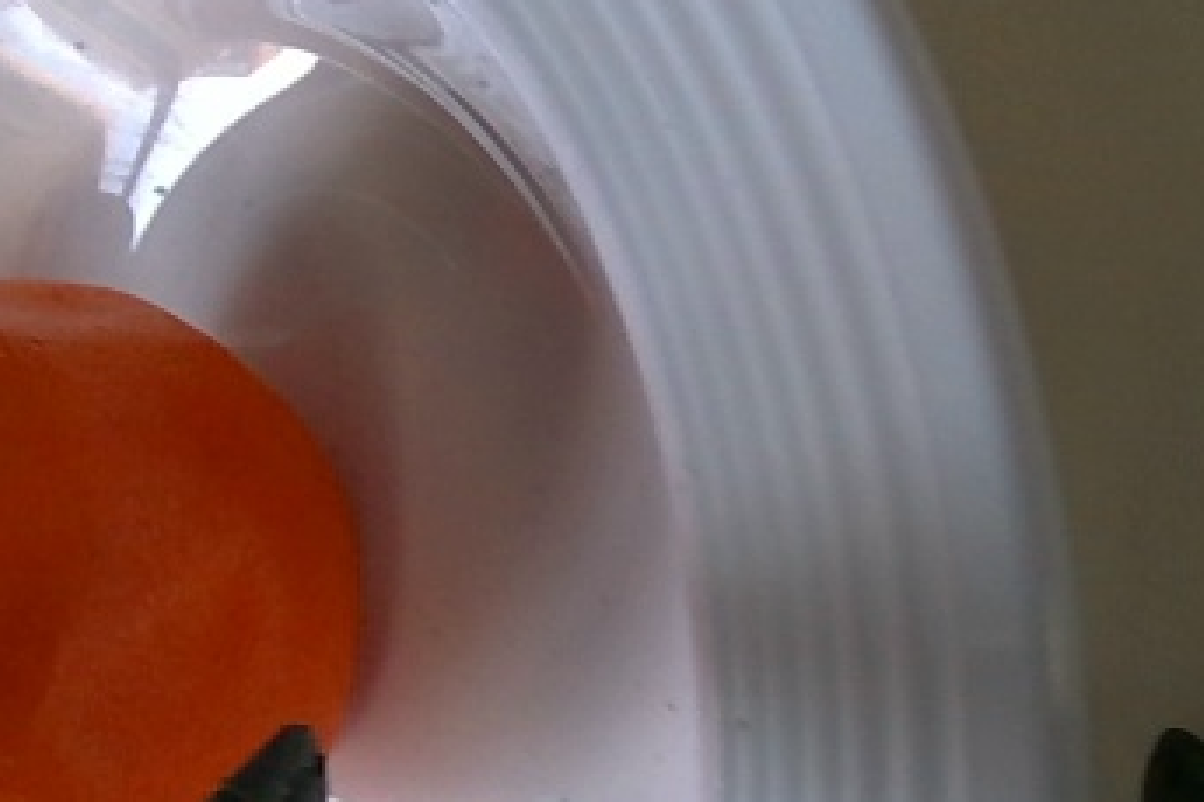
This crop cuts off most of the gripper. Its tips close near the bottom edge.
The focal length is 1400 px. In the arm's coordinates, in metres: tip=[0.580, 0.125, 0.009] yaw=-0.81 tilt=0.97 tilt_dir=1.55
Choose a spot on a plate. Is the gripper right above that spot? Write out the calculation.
Plate: pixel (358, 82)
Going straight down, the gripper lands at: (722, 770)
Error right in the picture: about -0.055 m
Error up in the picture: about 0.067 m
Picture right, in the arm's axes = (cos(yaw), sin(yaw)) = (cos(-0.81), sin(-0.81)) = (0.689, -0.724)
Picture up, in the arm's axes = (-sin(yaw), cos(yaw)) = (0.724, 0.689)
Move = error right * picture right + error up * picture up = -0.055 * (0.689, -0.724) + 0.067 * (0.724, 0.689) = (0.011, 0.086) m
Target = tip + move = (0.580, 0.125) + (0.011, 0.086) = (0.591, 0.211) m
Length of the move = sqrt(0.011^2 + 0.086^2) = 0.087 m
Lined up (within 0.02 m)? 0.087 >= 0.02, so no
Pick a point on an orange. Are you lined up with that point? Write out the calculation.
Orange: pixel (19, 572)
Going straight down, the gripper lands at: (722, 770)
Error right in the picture: about -0.058 m
Error up in the picture: about 0.014 m
Picture right, in the arm's axes = (cos(yaw), sin(yaw)) = (cos(-0.81), sin(-0.81)) = (0.689, -0.724)
Picture up, in the arm's axes = (-sin(yaw), cos(yaw)) = (0.724, 0.689)
Move = error right * picture right + error up * picture up = -0.058 * (0.689, -0.724) + 0.014 * (0.724, 0.689) = (-0.030, 0.052) m
Target = tip + move = (0.580, 0.125) + (-0.030, 0.052) = (0.550, 0.177) m
Length of the move = sqrt((-0.030)^2 + 0.052^2) = 0.060 m
Lined up (within 0.02 m)? 0.060 >= 0.02, so no
